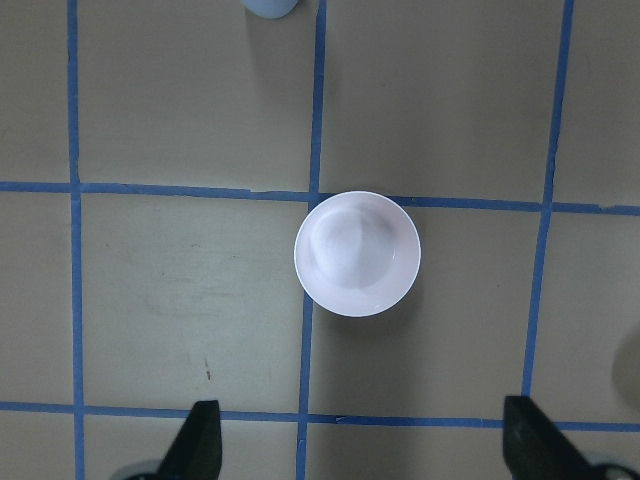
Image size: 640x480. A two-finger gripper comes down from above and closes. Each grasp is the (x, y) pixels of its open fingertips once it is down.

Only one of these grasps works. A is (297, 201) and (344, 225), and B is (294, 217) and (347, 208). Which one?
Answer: A

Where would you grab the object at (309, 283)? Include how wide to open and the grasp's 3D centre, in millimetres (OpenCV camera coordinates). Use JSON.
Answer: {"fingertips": [[376, 256], [428, 280]], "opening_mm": 58, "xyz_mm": [80, 27, 464]}

